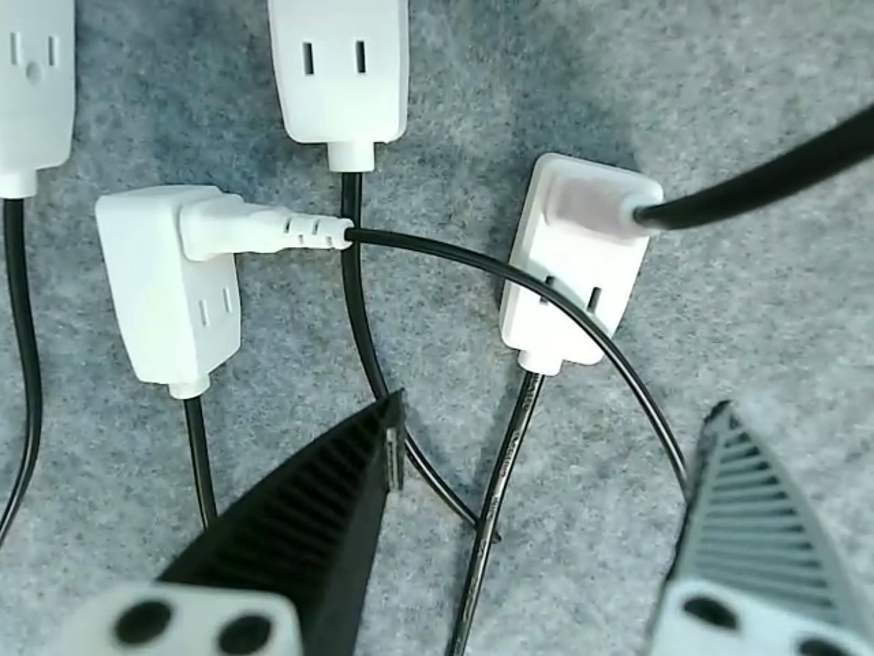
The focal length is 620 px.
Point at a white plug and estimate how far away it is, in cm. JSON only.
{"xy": [260, 226], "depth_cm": 17.8}
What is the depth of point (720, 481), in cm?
9.9
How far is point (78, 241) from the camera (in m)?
0.22
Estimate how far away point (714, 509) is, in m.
0.09
